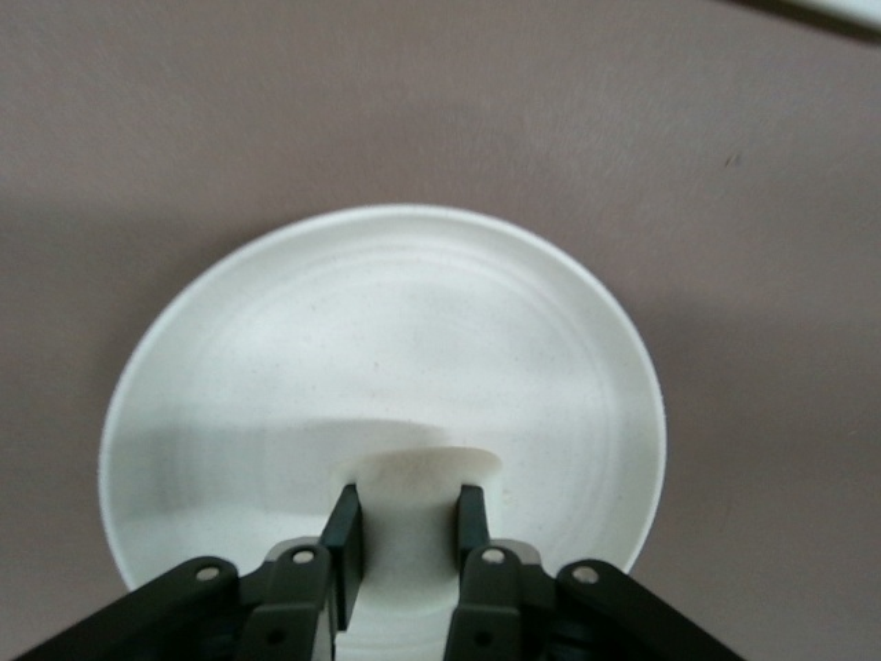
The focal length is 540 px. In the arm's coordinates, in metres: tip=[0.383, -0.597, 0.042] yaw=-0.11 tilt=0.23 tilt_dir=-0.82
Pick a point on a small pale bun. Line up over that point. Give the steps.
Small pale bun: pixel (410, 512)
Spot straight below the gripper: (411, 538)
Error right in the picture ≈ -0.001 m
Error up in the picture ≈ 0.015 m
Picture right, in the arm's axes = (cos(yaw), sin(yaw)) = (cos(-0.11), sin(-0.11)) = (0.994, -0.110)
Picture up, in the arm's axes = (-sin(yaw), cos(yaw)) = (0.110, 0.994)
Move = error right * picture right + error up * picture up = -0.001 * (0.994, -0.110) + 0.015 * (0.110, 0.994) = (0.001, 0.015) m
Target = tip + move = (0.383, -0.597) + (0.001, 0.015) = (0.384, -0.582) m
Distance to move = sqrt(0.001^2 + 0.015^2) = 0.015 m
Lined up before moving (within 0.02 m)? 0.015 < 0.02, so yes
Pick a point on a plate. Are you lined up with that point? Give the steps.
Plate: pixel (386, 331)
Spot straight below the gripper: (411, 538)
Error right in the picture ≈ -0.002 m
Error up in the picture ≈ 0.058 m
Picture right, in the arm's axes = (cos(yaw), sin(yaw)) = (cos(-0.11), sin(-0.11)) = (0.994, -0.110)
Picture up, in the arm's axes = (-sin(yaw), cos(yaw)) = (0.110, 0.994)
Move = error right * picture right + error up * picture up = -0.002 * (0.994, -0.110) + 0.058 * (0.110, 0.994) = (0.004, 0.058) m
Target = tip + move = (0.383, -0.597) + (0.004, 0.058) = (0.387, -0.539) m
Distance to move = sqrt(0.004^2 + 0.058^2) = 0.058 m
Lined up (within 0.02 m)? 0.058 >= 0.02, so no
